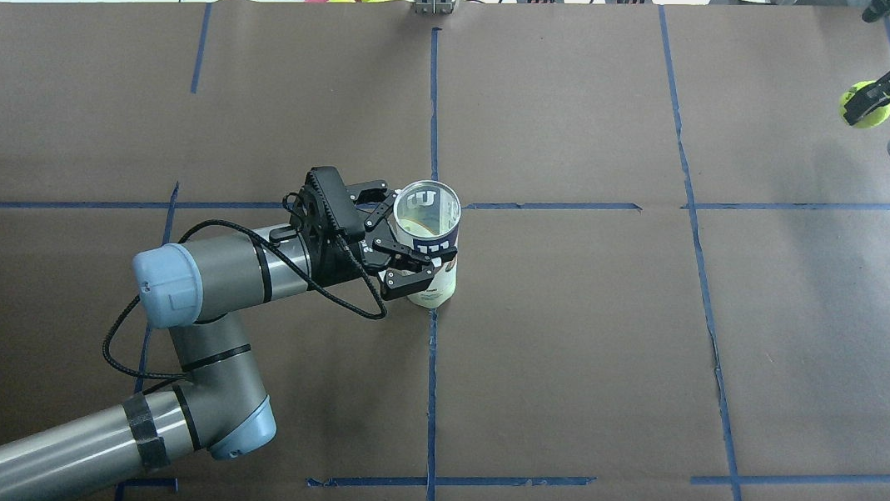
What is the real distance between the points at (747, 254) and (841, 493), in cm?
34.1
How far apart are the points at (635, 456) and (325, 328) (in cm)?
45.4
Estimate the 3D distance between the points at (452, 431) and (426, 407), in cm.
4.7
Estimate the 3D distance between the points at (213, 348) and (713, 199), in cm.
74.5
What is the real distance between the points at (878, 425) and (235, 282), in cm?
84.4
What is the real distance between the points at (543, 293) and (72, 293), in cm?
68.2
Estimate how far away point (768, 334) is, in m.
0.828
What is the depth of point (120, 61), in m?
0.985
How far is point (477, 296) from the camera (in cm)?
85.0
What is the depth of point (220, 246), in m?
0.551
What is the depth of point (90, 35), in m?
1.015
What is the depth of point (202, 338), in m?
0.620
